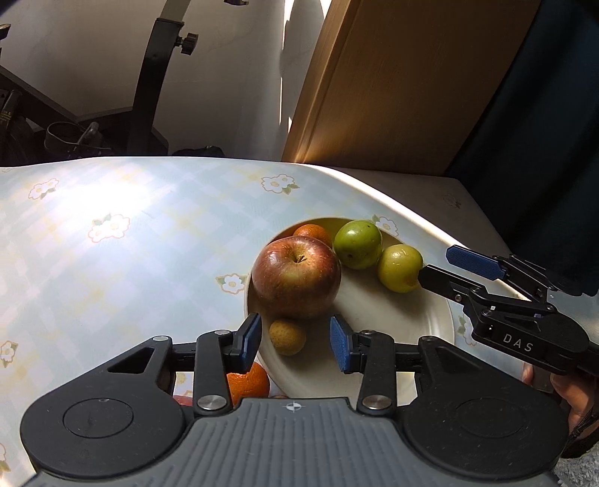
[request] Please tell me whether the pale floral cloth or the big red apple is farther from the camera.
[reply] The pale floral cloth.
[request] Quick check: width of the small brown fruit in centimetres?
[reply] Approx. 2.5 centimetres.
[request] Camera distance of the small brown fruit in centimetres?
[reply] Approx. 19.1 centimetres.
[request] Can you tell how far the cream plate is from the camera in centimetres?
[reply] Approx. 24.9 centimetres.
